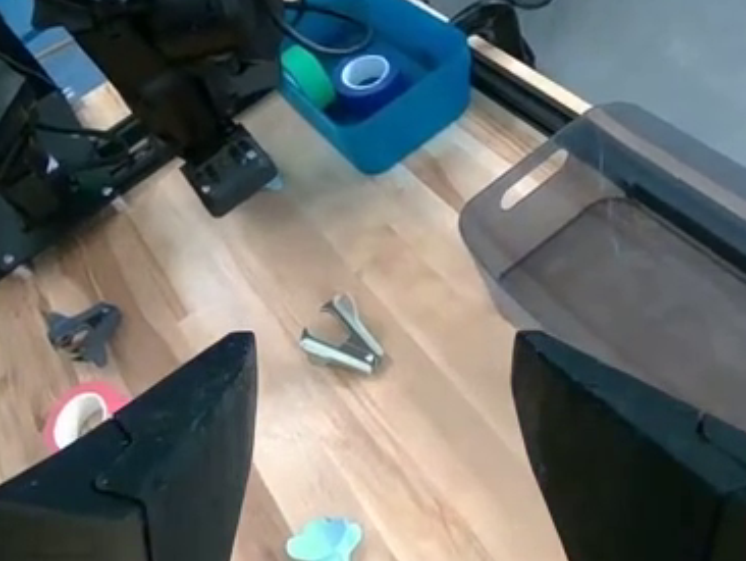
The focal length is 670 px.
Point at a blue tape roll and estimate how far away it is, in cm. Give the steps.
Pixel: (367, 78)
Edges: (337, 93), (397, 75)
Size in the image = sqrt((397 - 337)**2 + (93 - 75)**2) = 63 px
Real size ~ 5.5 cm
Depth = focal length * real size / size in the image = 670 * 5.5 / 63 = 58.5 cm
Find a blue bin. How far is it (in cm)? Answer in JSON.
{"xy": [422, 45], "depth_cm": 57.2}
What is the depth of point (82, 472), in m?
0.063
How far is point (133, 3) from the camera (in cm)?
37.9
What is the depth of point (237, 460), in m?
0.091
